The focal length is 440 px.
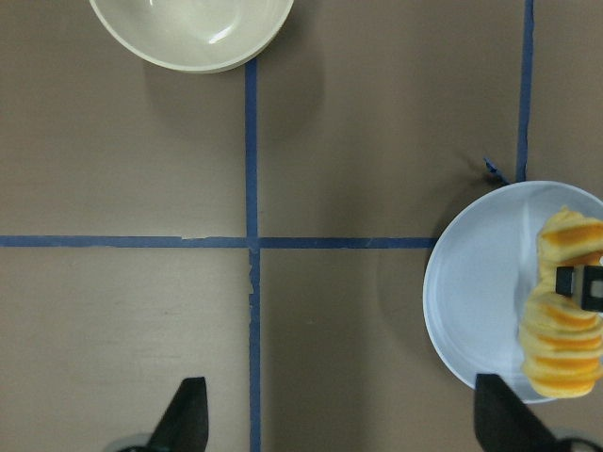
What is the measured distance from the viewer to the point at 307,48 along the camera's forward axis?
380mm

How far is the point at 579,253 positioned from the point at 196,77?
0.354m

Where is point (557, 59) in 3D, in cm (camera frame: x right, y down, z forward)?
(22.8, -15.2, 39.2)

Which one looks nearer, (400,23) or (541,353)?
(541,353)

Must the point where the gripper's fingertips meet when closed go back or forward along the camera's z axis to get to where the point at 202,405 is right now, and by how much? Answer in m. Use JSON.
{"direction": "back", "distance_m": 0.021}

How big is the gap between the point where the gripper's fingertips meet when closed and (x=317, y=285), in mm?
238

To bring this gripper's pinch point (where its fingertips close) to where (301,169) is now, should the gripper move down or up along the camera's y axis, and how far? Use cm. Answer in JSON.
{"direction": "up", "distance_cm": 11.0}

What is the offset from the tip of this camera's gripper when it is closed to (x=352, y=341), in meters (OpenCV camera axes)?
(0.033, 0.048, 0.244)

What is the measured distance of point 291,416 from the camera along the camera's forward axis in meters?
0.408

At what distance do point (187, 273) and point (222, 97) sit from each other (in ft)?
0.521

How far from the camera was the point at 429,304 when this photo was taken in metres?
0.383

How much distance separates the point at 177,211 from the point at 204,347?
0.126 metres

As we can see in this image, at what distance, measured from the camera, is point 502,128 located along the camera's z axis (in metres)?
0.395

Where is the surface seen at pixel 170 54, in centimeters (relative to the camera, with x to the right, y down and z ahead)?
(-10.2, -13.3, 33.4)

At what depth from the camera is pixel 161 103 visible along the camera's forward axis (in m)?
0.378

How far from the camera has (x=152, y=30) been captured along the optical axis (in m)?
0.344

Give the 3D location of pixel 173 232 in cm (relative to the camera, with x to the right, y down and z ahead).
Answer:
(-11.6, 0.4, 38.8)

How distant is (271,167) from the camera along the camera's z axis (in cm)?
38.7

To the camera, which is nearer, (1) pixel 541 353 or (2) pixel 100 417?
(1) pixel 541 353

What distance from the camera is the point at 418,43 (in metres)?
0.385

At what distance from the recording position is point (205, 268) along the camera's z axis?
0.392 metres

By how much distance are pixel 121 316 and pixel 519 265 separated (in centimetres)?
36.6

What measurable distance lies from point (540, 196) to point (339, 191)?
0.178 metres

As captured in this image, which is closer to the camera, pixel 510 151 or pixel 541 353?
pixel 541 353

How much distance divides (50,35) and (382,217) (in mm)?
326
